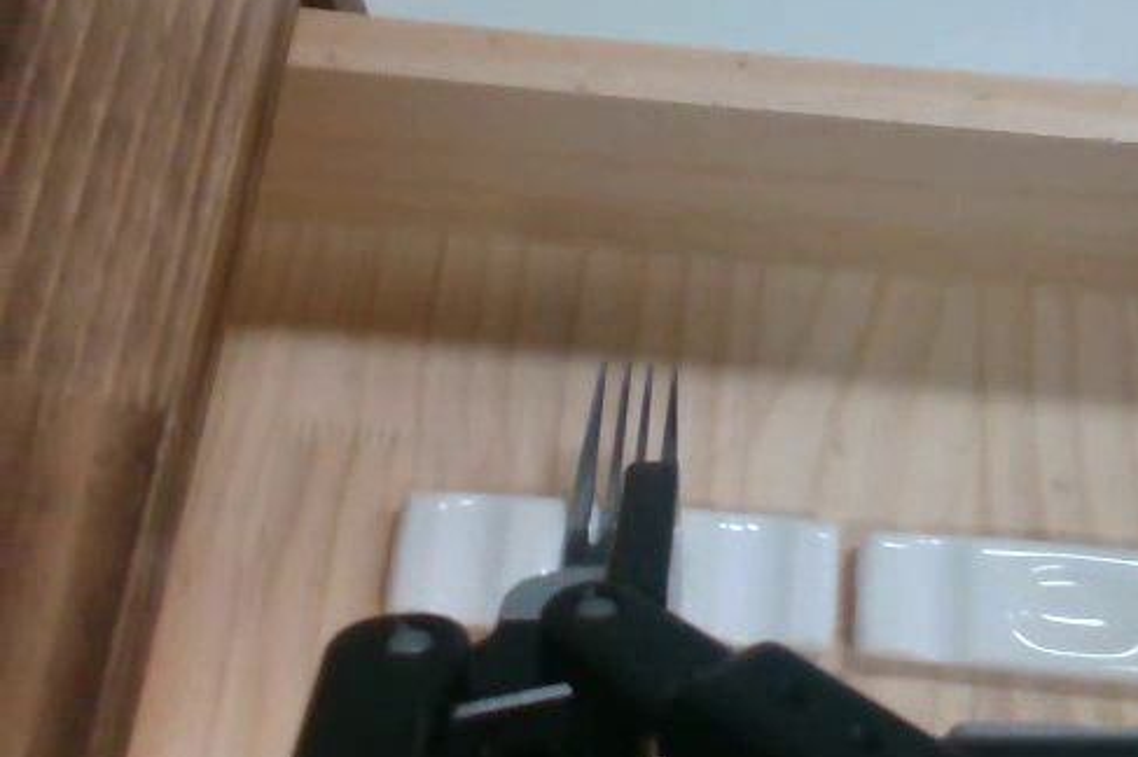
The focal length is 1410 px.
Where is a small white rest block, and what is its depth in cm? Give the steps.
Position in the image: (1019, 606)
Opposite edges: (1072, 678), (1083, 546)
Size in pixels = sqrt((1083 - 1072)^2 + (678 - 546)^2) = 132 px
Real size: about 3.3 cm
Distance from the camera = focal length * real size / size in pixels = 1410 * 3.3 / 132 = 35.2 cm
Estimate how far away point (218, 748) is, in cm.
35.3
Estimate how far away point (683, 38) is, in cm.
45.7
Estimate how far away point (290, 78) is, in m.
0.327
